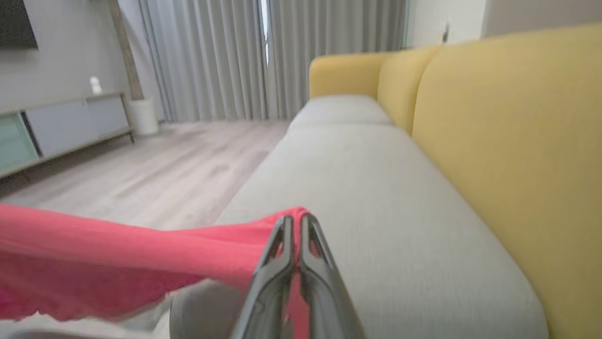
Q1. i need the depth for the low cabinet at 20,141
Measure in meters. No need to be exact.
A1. 1.68 meters

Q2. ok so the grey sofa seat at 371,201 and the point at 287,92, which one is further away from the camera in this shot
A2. the point at 287,92

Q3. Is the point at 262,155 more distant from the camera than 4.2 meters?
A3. no

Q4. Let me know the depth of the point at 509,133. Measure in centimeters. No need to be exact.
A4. 53 centimeters

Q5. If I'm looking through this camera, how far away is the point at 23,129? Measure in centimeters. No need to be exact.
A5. 171 centimeters

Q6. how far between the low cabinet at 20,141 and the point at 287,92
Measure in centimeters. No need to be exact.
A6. 249 centimeters

